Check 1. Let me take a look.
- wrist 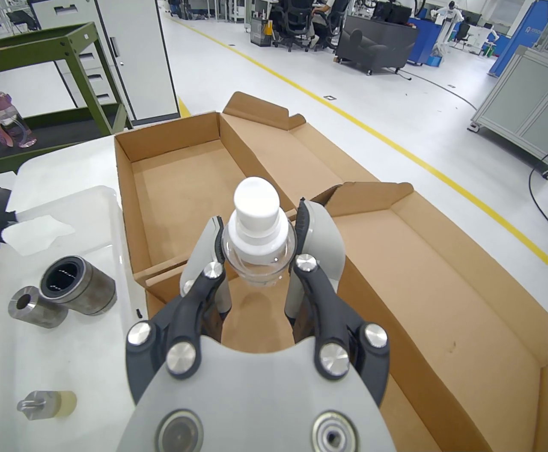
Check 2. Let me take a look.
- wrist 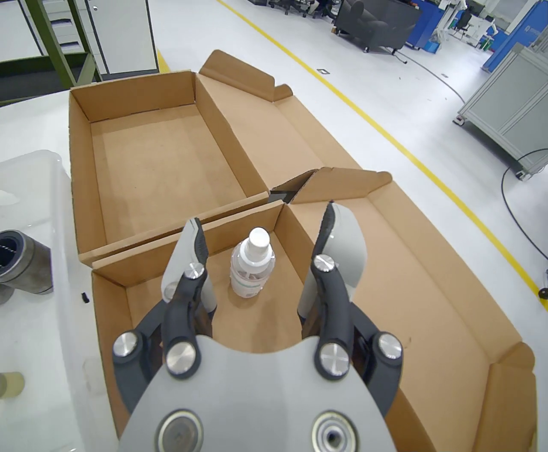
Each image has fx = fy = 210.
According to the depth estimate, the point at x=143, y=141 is 359 mm from the camera.
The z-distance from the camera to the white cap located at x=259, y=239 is 143 mm.
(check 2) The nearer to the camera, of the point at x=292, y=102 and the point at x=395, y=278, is the point at x=395, y=278.
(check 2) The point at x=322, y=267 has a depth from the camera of 86 mm.
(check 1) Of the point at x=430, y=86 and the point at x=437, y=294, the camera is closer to the point at x=437, y=294.
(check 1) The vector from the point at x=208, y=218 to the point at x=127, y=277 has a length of 168 mm.
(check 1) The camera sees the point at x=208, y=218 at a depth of 348 mm.
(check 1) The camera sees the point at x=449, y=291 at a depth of 261 mm.
